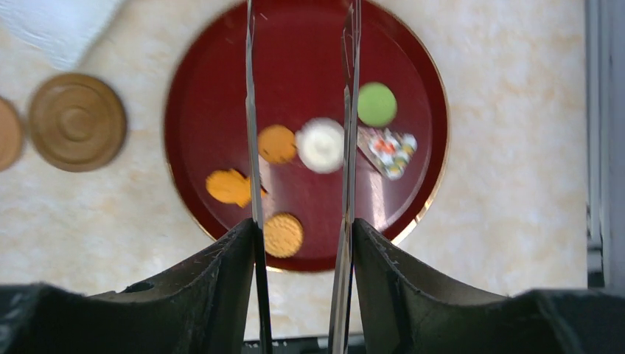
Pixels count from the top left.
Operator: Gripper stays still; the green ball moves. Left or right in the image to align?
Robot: left
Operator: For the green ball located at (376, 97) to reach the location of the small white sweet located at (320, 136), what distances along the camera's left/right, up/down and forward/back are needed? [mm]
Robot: 61 millimeters to the left, 43 millimeters down, 15 millimeters back
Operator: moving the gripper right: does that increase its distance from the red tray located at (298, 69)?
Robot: yes
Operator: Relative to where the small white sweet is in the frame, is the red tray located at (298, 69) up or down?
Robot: up
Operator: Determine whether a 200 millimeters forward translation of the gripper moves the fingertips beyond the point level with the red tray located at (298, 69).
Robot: no
